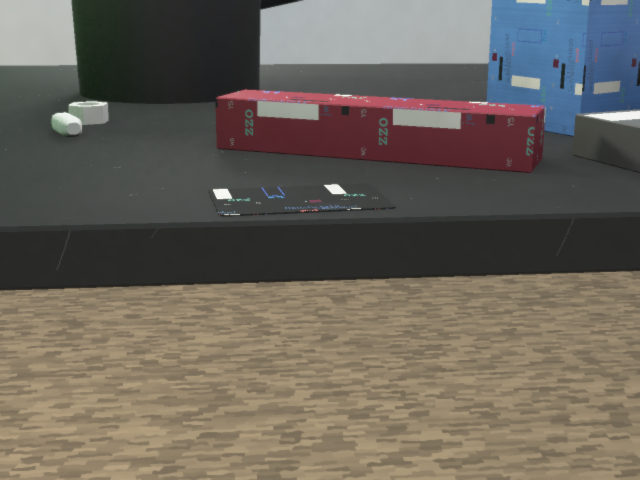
> If I'm looking through this camera, how far away is the card near (298, 199)? Report lengths in centimeters.
47.4
> If I'm looking through this camera, how far away is the box near (383, 129)? Report lengths in centimeters.
56.7
> If I'm looking through this camera, how far away is the plug near (66, 124)? Report lengths in centimeters.
64.1
> If I'm looking through this camera, how far away is the nut near (90, 112)? Report lengths in centimeters.
69.7
> If I'm looking through this camera, how far away is the spot at pixel (557, 125)? Report lengths in centimeters.
67.2
> If I'm looking through this camera, how far away is the spot at pixel (132, 58)? Report lengths in centimeters.
80.0
> What is the depth value of the spot at pixel (604, 74)? Report lengths in centimeters.
66.0
